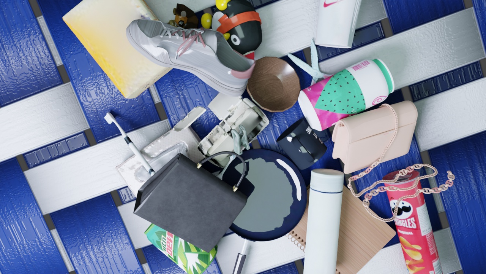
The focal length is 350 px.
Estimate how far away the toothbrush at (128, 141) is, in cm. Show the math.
Edge pixels: (106, 114), (154, 174)
Physical span across the view ≈ 15.7 cm
Apparent span = √((154 − 106)² + (174 − 114)²) = 77 px
Distance from the camera = focal length × physical span / apparent span = 350 × 15.7 / 77 = 71.4 cm
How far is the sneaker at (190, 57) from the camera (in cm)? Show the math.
Edge pixels: (131, 21), (251, 75)
Physical span across the view ≈ 23.1 cm
Apparent span = √((251 − 131)² + (75 − 21)²) = 132 px
Distance from the camera = focal length × physical span / apparent span = 350 × 23.1 / 132 = 61.3 cm
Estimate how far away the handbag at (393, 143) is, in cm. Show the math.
Edge pixels: (338, 120), (394, 220)
Physical span across the view ≈ 21.0 cm
Apparent span = √((394 − 338)² + (220 − 120)²) = 115 px
Distance from the camera = focal length × physical span / apparent span = 350 × 21.0 / 115 = 63.9 cm
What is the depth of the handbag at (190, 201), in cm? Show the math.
Edge pixels: (156, 172), (238, 215)
Physical span across the view ≈ 17.9 cm
Apparent span = √((238 − 156)² + (215 − 172)²) = 93 px
Distance from the camera = focal length × physical span / apparent span = 350 × 17.9 / 93 = 67.4 cm
